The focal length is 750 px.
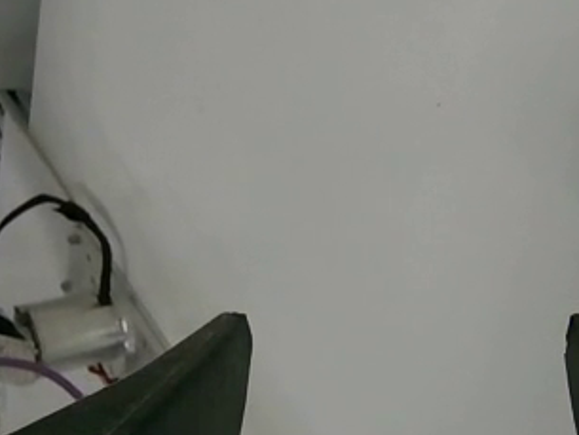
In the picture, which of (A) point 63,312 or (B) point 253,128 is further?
(A) point 63,312

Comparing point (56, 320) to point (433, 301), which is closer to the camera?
point (433, 301)

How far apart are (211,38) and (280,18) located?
0.270 feet

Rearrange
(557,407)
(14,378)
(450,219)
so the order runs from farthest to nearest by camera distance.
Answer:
1. (14,378)
2. (450,219)
3. (557,407)

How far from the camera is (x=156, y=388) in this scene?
108mm

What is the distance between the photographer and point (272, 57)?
47.9cm

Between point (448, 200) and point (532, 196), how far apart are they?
0.053 metres

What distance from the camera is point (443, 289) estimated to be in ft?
1.262

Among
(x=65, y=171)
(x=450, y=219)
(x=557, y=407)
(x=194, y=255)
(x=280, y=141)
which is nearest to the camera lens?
(x=557, y=407)

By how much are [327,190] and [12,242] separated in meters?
0.577

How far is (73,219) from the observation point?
0.739m

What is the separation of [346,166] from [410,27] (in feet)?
0.302

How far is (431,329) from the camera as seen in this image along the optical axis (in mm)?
395

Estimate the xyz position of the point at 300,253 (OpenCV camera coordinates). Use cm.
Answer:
(0.9, 2.3, 48.4)

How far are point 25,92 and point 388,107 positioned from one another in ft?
2.065

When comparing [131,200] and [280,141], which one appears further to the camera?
[131,200]

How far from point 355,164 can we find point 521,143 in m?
0.117

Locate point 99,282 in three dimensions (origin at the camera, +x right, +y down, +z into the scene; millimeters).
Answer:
(-167, 58, 711)

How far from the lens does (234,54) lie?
51.3 cm

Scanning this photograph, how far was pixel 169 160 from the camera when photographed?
1.990 feet

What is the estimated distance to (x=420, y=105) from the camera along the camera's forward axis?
0.381 metres

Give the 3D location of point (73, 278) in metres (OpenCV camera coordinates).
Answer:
(-0.203, 0.058, 0.761)

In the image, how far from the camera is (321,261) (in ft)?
1.529
